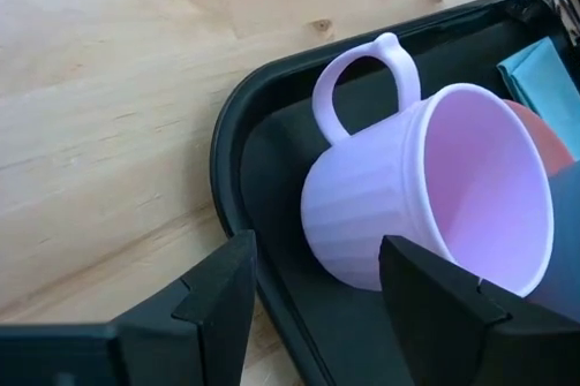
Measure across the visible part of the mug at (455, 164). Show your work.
Physical size ≈ 10.2 cm
Edge pixels: (316, 160), (543, 167)
Size in the image = √((543 − 316)² + (167 − 160)²) = 227 px
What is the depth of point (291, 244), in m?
0.197
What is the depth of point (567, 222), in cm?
22.5
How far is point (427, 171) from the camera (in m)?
0.198
